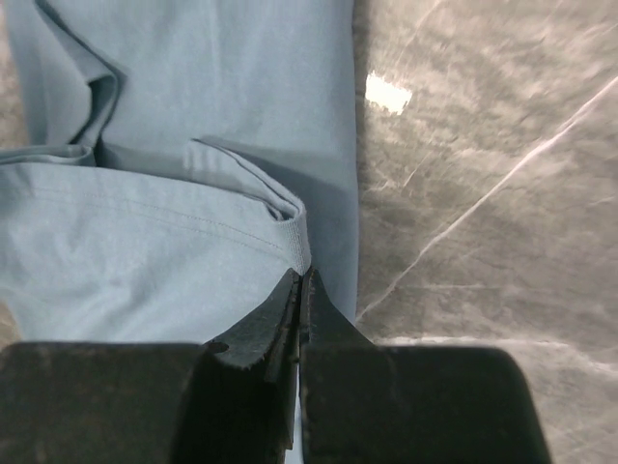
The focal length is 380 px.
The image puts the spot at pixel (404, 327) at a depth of 20.8 centimeters.
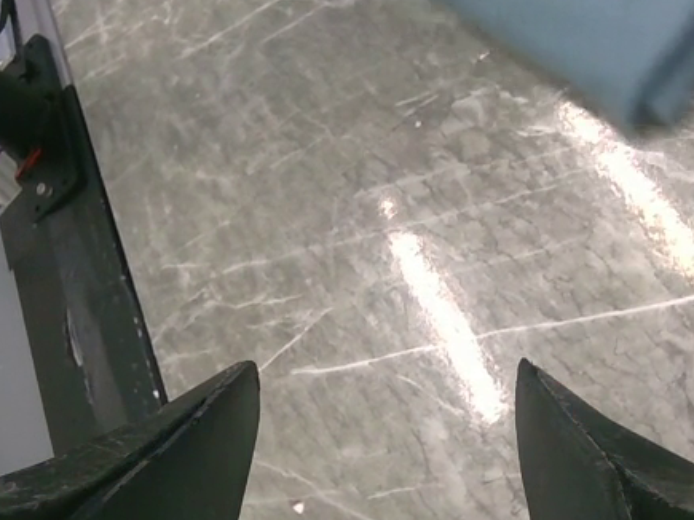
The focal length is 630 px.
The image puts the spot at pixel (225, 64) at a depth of 50.7 centimeters.
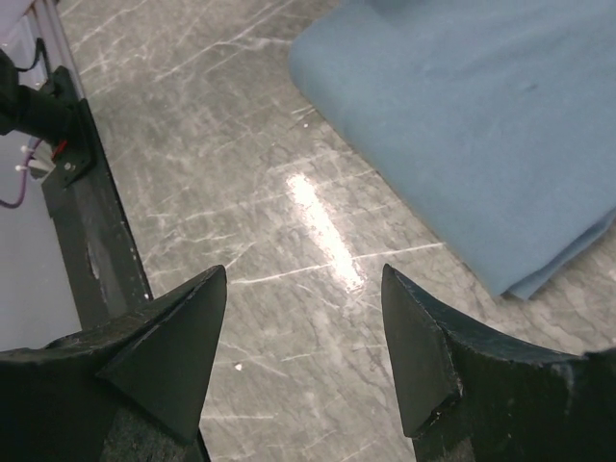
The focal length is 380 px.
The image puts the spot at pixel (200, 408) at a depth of 11.8 centimeters.
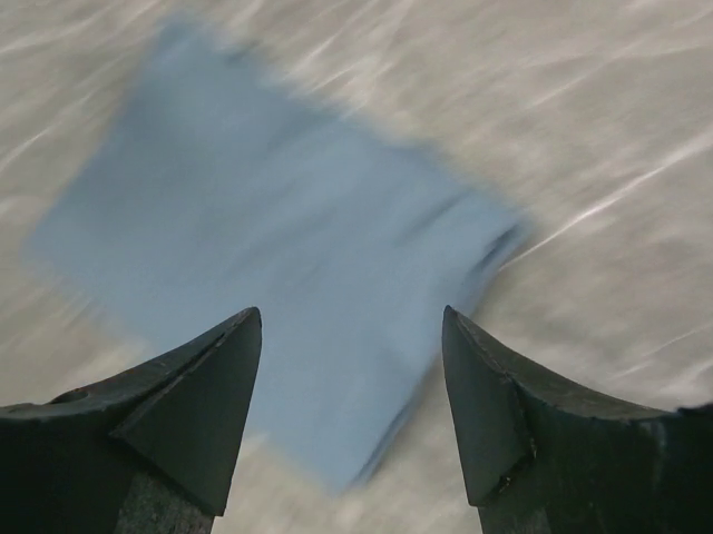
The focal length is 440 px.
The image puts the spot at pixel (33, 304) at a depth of 35.2 centimeters.
